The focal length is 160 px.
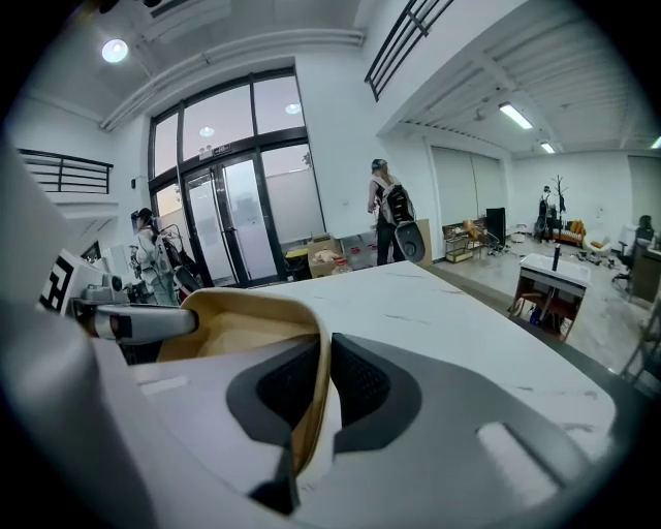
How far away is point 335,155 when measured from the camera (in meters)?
2.368

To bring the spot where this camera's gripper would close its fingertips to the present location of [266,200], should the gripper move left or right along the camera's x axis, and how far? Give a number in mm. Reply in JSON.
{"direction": "left", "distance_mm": 1134}

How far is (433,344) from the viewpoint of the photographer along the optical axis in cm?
20.6

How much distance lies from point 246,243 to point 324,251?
5.433ft

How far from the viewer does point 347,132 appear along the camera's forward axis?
2282 mm

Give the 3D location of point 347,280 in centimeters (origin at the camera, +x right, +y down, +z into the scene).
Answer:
(5.9, 7.3, 53.1)

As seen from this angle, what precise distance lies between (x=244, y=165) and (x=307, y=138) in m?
1.254

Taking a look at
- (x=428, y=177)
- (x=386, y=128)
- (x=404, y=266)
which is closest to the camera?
(x=404, y=266)

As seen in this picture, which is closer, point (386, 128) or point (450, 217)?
point (386, 128)

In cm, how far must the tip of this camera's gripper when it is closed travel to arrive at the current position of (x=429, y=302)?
31.2

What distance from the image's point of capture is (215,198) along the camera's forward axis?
95.06 inches

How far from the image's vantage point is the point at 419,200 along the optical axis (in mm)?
2629

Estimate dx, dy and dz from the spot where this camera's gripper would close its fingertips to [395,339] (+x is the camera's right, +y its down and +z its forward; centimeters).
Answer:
(11.9, 8.6, 13.6)

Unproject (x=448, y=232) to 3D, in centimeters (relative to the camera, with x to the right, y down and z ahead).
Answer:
(244.8, -54.3, 276.6)

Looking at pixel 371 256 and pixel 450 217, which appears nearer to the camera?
pixel 371 256

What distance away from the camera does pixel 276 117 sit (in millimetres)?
2248

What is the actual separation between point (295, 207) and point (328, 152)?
111.5 cm

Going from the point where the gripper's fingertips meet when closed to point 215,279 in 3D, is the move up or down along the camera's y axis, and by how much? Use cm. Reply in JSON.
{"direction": "down", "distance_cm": 36.0}

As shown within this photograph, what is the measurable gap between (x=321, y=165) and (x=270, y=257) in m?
1.894

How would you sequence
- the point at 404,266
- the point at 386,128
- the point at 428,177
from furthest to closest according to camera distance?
1. the point at 428,177
2. the point at 386,128
3. the point at 404,266

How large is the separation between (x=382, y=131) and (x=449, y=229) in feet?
7.586

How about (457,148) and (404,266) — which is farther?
(457,148)

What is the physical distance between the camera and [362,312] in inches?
13.48

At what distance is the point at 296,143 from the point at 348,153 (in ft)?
3.203

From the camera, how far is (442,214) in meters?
2.827

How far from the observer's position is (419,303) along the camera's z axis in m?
0.320

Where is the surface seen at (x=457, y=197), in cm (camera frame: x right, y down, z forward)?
(284.5, -138.0, 281.8)
